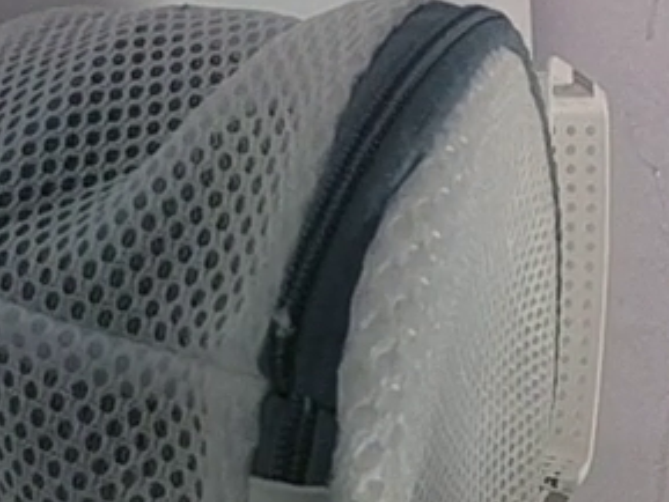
Prompt: Which is the more faraway one, pixel x=572, y=477 or pixel x=112, y=338? Answer in JSON.
Response: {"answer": "pixel x=572, y=477"}

Prompt: Distance of pixel x=3, y=352 from the lens (centimeters)? Answer in JSON.
Response: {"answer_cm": 10.3}

Prompt: what's the gap in depth from pixel x=255, y=146 to pixel x=563, y=28
Measure in centimeters. Answer in JSON.
Response: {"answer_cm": 61.6}

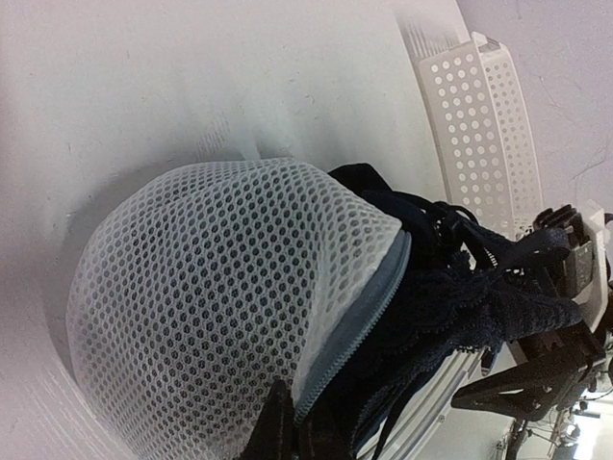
Prompt: Which is the more faraway one, pixel x=290, y=26 or pixel x=42, y=398? Answer in JSON.
Response: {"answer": "pixel x=290, y=26"}

Prompt: Distance of pixel x=543, y=239 from the lens (centimeters)? Answer in JSON.
Response: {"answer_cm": 12.4}

Prompt: what's the gap in depth from pixel x=38, y=332 to pixel x=450, y=447
Measure in centimeters. Answer in JSON.
Response: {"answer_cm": 29.5}

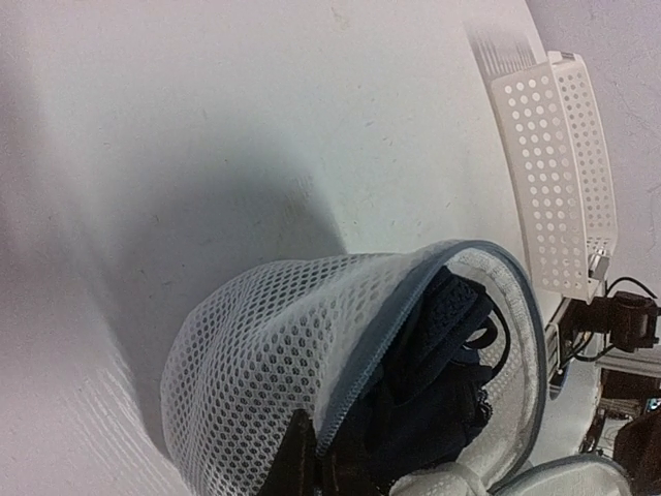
Prompt: Which is the more faraway one, pixel x=590, y=335 or pixel x=104, y=466? Answer in JSON.
Response: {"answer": "pixel x=590, y=335"}

Prompt: Distance of pixel x=187, y=111 from the lens (centimeters)? Answer in JSON.
Response: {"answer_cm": 17.7}

Prompt: what's the gap in depth from pixel x=257, y=405 to pixel x=497, y=467
Measure in centimeters. Answer in JSON.
Response: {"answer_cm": 5.7}

